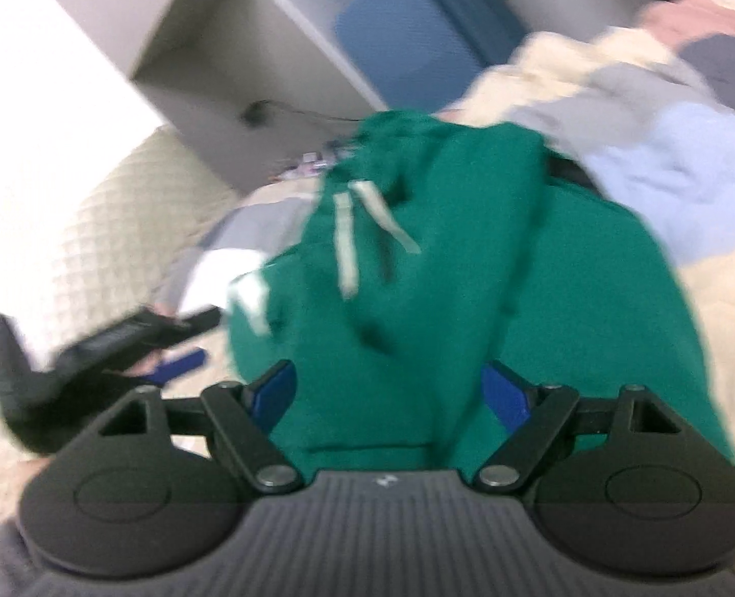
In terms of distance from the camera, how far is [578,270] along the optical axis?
0.706ft

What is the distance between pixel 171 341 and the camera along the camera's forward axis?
22.6 centimetres

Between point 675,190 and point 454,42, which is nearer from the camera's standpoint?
point 675,190

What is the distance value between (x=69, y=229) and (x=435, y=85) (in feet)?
4.218

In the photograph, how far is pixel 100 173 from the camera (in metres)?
0.987

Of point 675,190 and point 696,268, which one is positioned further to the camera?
point 675,190

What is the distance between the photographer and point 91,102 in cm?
96.9

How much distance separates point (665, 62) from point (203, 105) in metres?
1.488

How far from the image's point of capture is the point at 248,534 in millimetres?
45

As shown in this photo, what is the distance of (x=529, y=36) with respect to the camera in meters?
1.566

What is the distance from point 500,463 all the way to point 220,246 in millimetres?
849

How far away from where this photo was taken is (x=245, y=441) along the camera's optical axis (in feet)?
0.227

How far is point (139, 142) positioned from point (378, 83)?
91.9cm

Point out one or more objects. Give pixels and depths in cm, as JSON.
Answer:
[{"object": "cream quilted headboard", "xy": [77, 226], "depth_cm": 83.4}, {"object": "white desk", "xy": [220, 63], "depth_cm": 130.0}, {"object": "green hoodie", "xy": [562, 292], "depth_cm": 21.7}]

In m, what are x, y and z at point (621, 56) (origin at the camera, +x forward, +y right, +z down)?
(0.347, 0.342, -0.325)

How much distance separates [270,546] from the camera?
0.043 m

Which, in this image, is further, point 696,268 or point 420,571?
point 696,268

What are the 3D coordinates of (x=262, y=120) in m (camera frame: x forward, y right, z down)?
(1.443, -0.456, -0.751)
